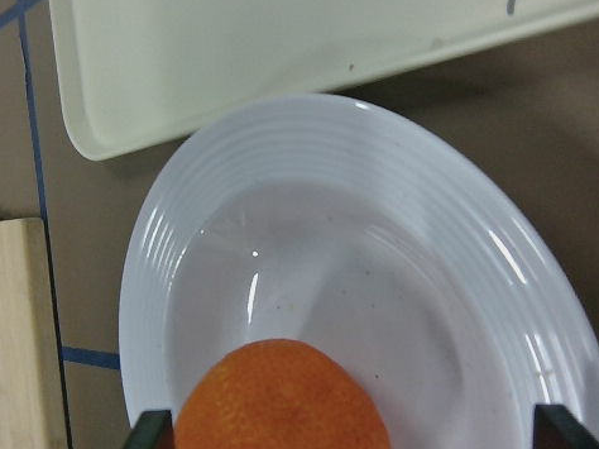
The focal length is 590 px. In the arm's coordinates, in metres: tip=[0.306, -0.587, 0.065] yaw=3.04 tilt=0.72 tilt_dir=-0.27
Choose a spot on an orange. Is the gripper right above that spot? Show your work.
Orange: pixel (283, 423)
Going straight down, the gripper lands at: (446, 373)
Gap right in the picture ≈ -0.030 m
Gap up in the picture ≈ -0.009 m
Picture right, in the arm's axes = (cos(yaw), sin(yaw)) = (cos(3.04), sin(3.04)) = (-0.995, 0.101)
Picture up, in the arm's axes = (-sin(yaw), cos(yaw)) = (-0.101, -0.995)
Move = gap right · picture right + gap up · picture up = -0.030 · (-0.995, 0.101) + (-0.009) · (-0.101, -0.995) = (0.031, 0.006) m
Goal = tip + move = (0.306, -0.587) + (0.031, 0.006) = (0.337, -0.581) m
Length of the move = √(0.031² + 0.006²) = 0.032 m
Lined up (within 0.02 m)? 0.032 ≥ 0.02, so no
